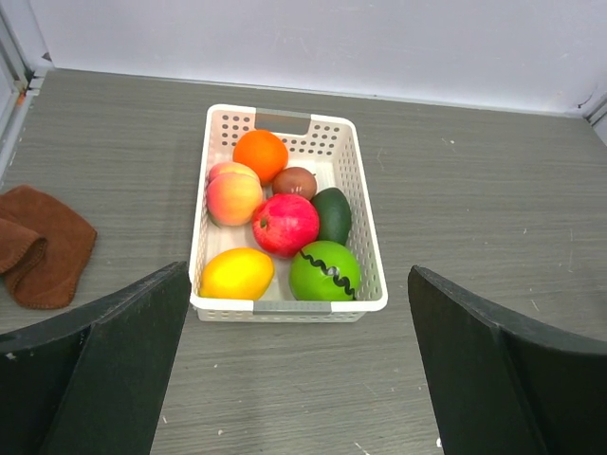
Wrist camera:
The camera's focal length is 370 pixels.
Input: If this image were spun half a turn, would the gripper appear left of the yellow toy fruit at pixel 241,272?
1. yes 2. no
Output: 1
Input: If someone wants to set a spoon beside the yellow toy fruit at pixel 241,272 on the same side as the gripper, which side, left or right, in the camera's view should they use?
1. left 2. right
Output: 2
